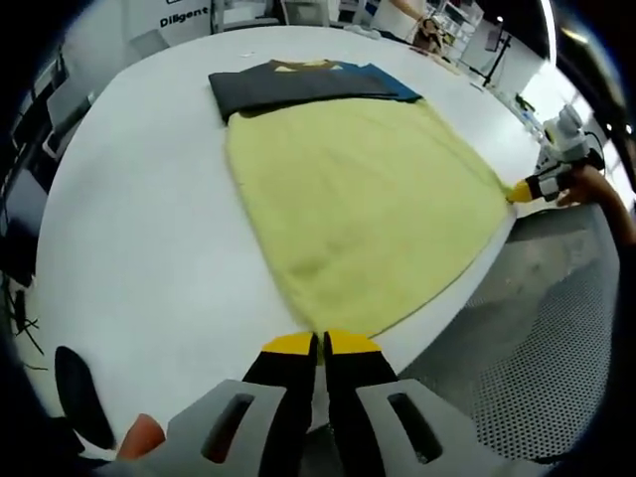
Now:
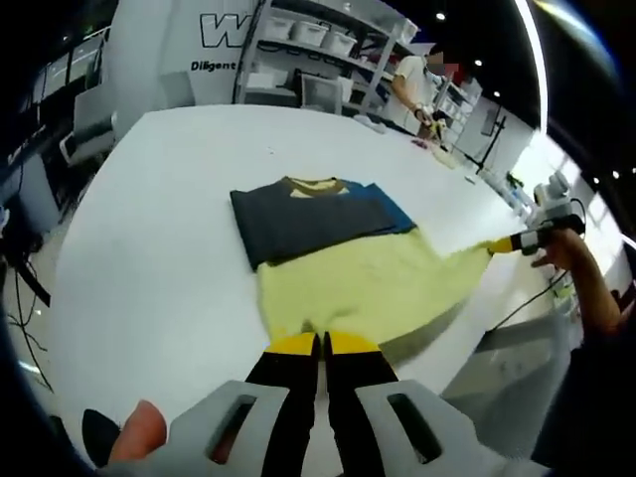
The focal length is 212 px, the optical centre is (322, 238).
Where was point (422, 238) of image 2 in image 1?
[431, 109]
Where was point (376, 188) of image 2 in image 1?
[373, 67]
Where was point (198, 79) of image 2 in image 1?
[170, 32]
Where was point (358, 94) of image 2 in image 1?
[347, 14]
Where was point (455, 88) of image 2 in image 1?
[454, 8]
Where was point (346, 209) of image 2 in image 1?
[339, 79]
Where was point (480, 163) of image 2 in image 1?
[486, 76]
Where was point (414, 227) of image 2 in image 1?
[420, 98]
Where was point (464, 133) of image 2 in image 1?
[467, 50]
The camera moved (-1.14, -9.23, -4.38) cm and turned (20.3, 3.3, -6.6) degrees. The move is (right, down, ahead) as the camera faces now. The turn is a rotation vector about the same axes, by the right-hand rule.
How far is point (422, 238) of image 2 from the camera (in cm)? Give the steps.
Match in image 1: (431, 109)
Lens distortion: too large to triangulate
Estimated depth ≈ 40.0 cm
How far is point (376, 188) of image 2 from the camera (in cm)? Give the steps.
Match in image 1: (373, 67)
Lens distortion: too large to triangulate
Estimated depth ≈ 47.6 cm
